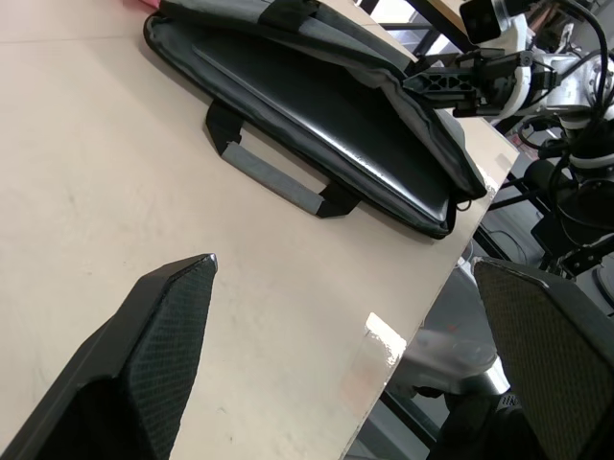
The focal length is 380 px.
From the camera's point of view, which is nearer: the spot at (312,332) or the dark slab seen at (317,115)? The spot at (312,332).
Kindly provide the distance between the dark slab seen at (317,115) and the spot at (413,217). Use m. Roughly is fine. 0.14 m.
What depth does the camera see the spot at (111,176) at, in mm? 259 mm.
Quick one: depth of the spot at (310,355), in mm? 241 mm.
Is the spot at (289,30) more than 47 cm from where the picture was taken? No.
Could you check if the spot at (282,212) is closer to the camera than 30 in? Yes.
